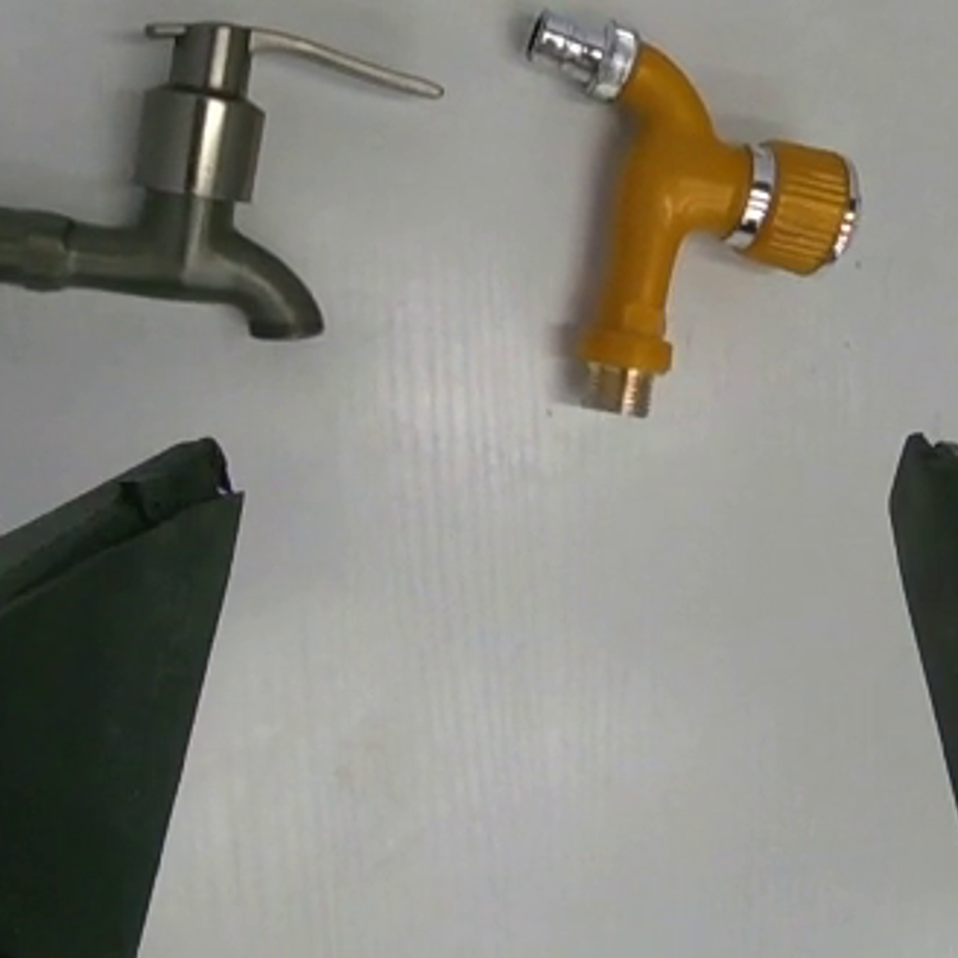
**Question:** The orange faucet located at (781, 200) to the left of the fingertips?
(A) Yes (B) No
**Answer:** B

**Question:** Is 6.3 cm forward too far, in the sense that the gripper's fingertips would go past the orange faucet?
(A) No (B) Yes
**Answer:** A

